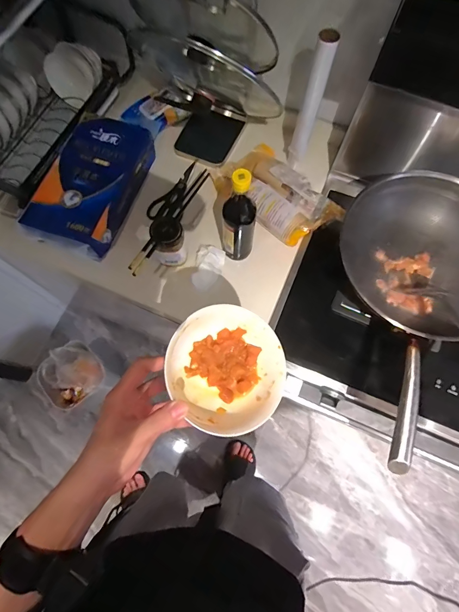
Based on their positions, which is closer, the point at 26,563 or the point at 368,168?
the point at 26,563

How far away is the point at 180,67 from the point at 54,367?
3.555 ft

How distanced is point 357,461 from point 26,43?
1.68 meters

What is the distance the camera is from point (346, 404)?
1.52 metres

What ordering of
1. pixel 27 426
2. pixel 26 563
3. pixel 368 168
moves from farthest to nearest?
pixel 27 426 > pixel 368 168 > pixel 26 563

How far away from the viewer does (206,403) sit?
1.323ft

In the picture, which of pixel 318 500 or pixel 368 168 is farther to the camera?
pixel 318 500

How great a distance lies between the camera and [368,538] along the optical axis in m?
1.35

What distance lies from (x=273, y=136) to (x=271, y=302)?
0.46 metres

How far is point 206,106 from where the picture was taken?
73.5 centimetres

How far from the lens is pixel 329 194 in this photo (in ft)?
2.74

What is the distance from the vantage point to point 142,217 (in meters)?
0.80

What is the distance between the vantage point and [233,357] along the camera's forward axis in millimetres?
418

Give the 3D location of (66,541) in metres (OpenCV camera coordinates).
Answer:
(-0.158, 0.227, 0.327)

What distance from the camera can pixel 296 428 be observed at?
145.0 cm

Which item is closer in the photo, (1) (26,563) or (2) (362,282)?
(1) (26,563)

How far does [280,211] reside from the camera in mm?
723

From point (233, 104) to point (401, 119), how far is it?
44.6 centimetres

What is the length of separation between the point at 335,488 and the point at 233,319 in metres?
1.28

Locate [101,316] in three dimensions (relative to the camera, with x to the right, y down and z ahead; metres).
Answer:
(-0.597, 0.049, 1.575)

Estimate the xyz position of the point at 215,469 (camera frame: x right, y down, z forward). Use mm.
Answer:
(-57, 676, 1398)

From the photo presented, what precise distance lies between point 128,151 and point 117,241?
207 mm

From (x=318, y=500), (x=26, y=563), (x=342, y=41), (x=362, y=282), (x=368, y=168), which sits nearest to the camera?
(x=26, y=563)
